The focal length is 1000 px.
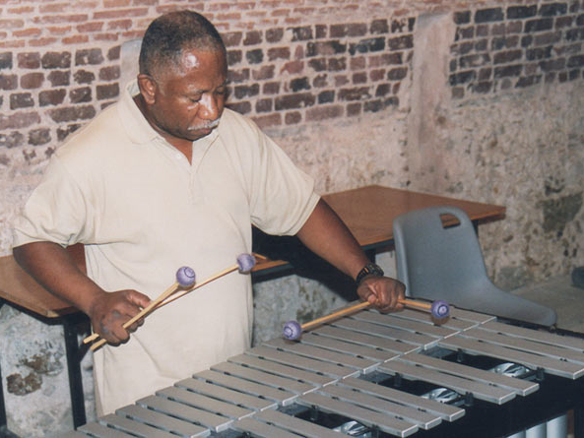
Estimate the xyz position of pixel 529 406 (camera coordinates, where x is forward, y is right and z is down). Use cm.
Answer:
(240, 57, 45)

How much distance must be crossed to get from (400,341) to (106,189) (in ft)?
2.92

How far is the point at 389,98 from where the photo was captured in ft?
17.0

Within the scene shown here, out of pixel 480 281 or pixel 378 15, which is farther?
pixel 378 15

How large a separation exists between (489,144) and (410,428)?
3609 mm

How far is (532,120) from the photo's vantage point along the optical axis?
5750 mm

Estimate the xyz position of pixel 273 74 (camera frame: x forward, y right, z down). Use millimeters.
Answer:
(4694, -88, -681)

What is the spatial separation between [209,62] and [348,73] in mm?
2511

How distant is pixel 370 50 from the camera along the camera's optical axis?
502 centimetres

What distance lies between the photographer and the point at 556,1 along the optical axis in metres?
5.64

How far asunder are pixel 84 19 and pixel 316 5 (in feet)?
3.98

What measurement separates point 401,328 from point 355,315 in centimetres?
19

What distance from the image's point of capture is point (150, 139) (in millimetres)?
2665

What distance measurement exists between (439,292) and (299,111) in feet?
4.16

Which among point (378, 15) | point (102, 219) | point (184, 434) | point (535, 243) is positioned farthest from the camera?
point (535, 243)

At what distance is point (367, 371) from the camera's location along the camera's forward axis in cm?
253

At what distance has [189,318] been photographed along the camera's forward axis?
2.71 metres

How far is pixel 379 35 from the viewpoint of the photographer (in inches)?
198

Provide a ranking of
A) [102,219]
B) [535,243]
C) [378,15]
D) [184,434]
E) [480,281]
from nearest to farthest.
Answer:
[184,434], [102,219], [480,281], [378,15], [535,243]

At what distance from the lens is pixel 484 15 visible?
536 cm

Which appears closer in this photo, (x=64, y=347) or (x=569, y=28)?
(x=64, y=347)

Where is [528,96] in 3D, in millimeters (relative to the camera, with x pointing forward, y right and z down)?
(5700, 1356, -701)

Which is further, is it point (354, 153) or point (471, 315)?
point (354, 153)
